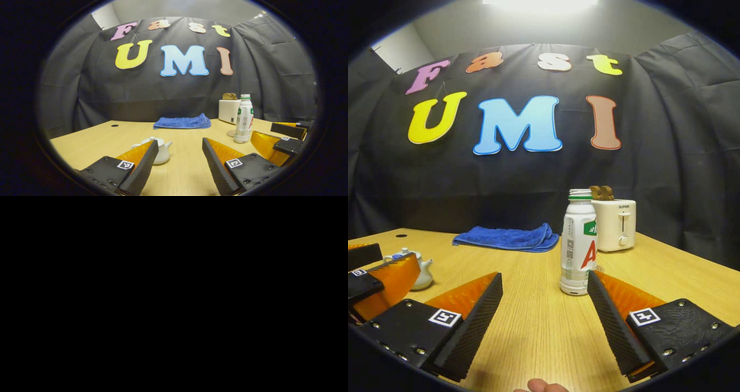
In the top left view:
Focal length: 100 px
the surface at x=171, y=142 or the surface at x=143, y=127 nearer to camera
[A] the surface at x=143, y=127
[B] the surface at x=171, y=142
[B] the surface at x=171, y=142
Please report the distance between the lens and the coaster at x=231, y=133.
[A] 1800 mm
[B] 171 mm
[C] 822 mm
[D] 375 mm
[D] 375 mm
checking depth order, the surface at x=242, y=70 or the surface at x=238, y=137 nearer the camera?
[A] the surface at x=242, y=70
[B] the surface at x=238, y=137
[B] the surface at x=238, y=137
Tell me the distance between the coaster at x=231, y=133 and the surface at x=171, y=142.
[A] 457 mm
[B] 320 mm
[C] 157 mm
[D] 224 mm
[B] 320 mm
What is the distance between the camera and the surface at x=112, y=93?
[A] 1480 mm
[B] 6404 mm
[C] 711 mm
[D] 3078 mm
[C] 711 mm
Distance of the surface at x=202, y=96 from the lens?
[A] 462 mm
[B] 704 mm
[B] 704 mm
